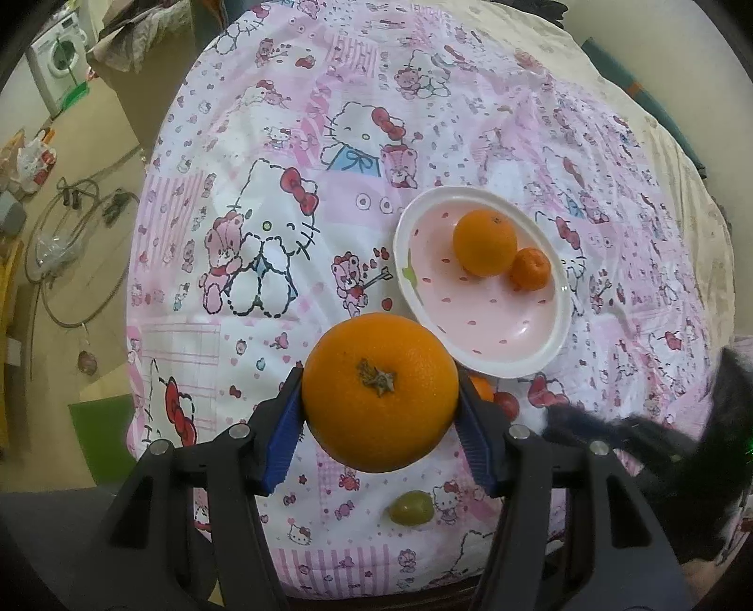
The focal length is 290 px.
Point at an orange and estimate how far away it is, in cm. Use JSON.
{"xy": [380, 380], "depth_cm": 8.5}
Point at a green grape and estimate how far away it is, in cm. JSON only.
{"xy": [412, 508], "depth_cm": 16.5}
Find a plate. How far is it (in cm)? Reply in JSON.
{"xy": [498, 329], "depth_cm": 25.7}
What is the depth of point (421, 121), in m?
0.31
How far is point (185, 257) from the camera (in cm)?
20.5
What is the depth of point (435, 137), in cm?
30.6
